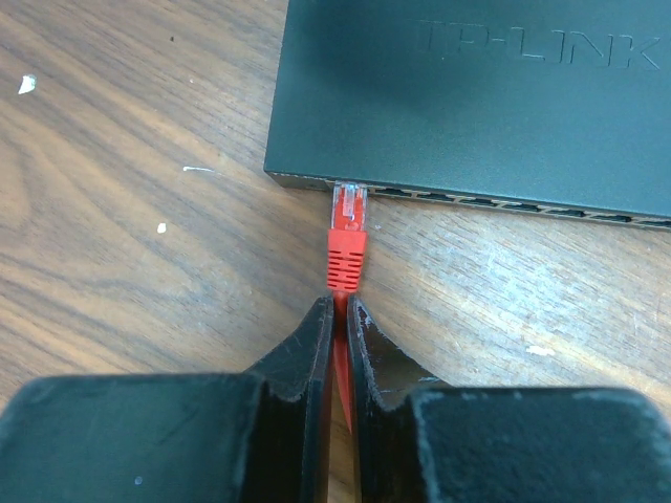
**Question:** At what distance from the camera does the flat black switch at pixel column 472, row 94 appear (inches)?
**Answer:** 5.1 inches, roughly.

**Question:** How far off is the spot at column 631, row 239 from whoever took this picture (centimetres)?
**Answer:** Approximately 14.5 centimetres.

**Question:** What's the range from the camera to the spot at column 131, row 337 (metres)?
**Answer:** 0.163 metres from the camera.

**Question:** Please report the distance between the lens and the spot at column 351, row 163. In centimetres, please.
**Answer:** I'd estimate 13.4 centimetres.

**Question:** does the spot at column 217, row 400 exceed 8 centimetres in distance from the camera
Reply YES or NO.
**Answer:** NO

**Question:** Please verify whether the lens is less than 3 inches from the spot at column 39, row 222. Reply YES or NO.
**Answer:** NO

